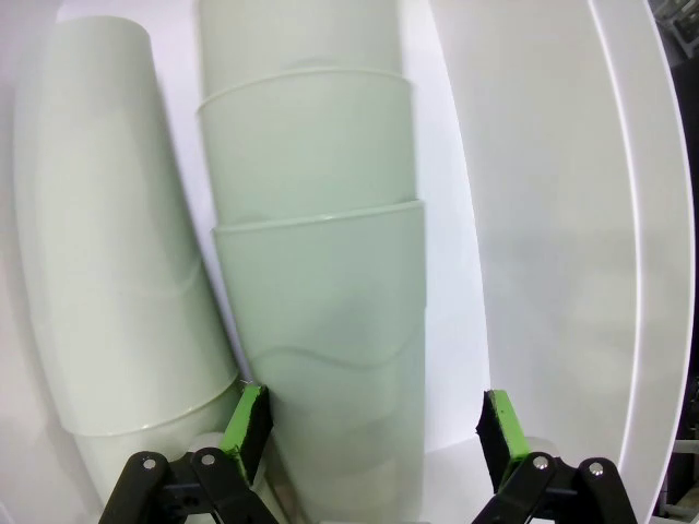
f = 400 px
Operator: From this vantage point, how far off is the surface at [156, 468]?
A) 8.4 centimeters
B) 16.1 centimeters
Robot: A) 8.4 centimeters
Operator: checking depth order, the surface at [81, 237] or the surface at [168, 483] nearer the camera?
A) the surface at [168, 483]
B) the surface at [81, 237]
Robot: A) the surface at [168, 483]
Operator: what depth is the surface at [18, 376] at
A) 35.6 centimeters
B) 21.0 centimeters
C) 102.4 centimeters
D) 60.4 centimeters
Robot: B) 21.0 centimeters
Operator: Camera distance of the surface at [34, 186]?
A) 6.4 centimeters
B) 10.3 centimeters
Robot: B) 10.3 centimeters
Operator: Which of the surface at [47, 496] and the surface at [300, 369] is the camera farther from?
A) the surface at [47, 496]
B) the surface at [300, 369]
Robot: A) the surface at [47, 496]
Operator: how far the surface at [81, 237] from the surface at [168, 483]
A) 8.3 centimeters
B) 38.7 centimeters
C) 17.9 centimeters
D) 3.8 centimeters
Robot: A) 8.3 centimeters
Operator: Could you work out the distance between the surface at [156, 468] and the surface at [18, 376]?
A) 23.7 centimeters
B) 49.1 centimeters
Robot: A) 23.7 centimeters
